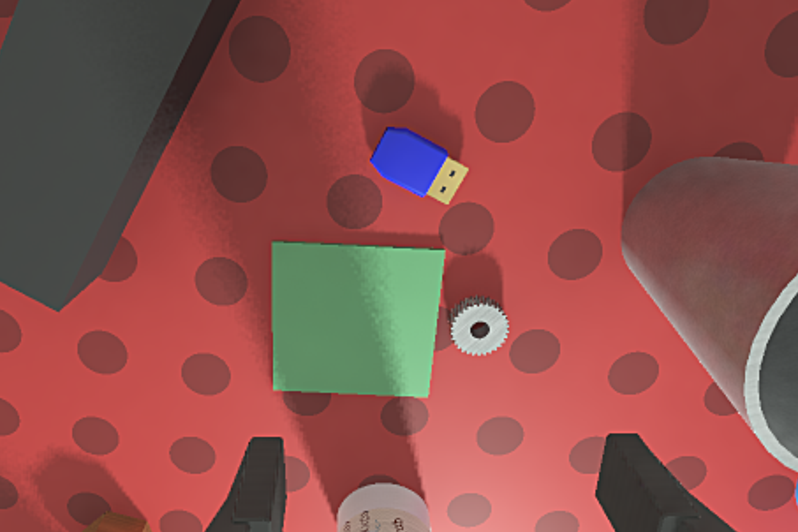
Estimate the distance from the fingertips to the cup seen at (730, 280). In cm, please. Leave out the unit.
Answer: 8.3
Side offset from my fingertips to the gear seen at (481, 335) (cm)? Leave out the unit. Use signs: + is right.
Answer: 2.6
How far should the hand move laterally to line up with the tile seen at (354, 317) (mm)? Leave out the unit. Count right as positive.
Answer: -22
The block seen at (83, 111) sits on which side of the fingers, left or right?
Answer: left
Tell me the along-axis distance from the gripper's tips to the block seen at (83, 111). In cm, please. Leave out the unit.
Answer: 4.7
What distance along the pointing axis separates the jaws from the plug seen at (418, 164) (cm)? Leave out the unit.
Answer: 7.1
